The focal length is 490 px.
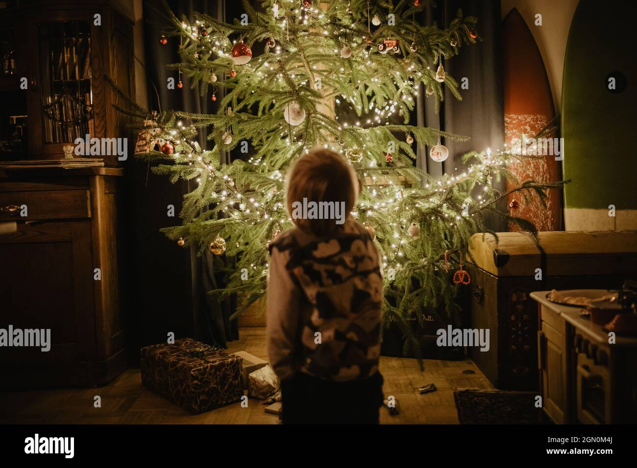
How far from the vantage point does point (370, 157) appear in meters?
2.72

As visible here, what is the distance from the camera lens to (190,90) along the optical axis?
127 inches

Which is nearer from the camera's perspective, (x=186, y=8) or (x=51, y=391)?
(x=51, y=391)

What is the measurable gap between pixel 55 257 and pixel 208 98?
1.40m

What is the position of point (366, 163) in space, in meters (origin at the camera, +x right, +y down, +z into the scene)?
(0.26, -0.38, 2.65)

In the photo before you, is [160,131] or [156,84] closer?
[160,131]

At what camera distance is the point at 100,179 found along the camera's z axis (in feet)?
9.03

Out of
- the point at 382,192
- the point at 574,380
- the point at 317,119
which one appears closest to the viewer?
the point at 574,380

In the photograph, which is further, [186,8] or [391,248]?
[186,8]

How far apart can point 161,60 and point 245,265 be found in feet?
5.26

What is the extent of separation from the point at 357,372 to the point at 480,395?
1.49 m

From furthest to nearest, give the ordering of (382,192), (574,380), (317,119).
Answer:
(382,192)
(317,119)
(574,380)

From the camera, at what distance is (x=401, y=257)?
265 cm

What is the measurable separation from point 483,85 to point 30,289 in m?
3.00

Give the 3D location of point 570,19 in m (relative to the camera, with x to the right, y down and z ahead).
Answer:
(1.62, -1.38, 3.18)

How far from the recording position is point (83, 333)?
274 centimetres

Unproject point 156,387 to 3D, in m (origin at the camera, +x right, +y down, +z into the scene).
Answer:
(-0.87, 0.83, 2.65)

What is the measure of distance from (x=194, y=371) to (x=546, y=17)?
3.10m

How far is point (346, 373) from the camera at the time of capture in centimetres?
124

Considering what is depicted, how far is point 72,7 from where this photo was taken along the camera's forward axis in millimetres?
2771

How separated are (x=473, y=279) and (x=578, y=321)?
4.56ft

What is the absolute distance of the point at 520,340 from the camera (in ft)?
8.26

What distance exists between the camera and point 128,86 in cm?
314
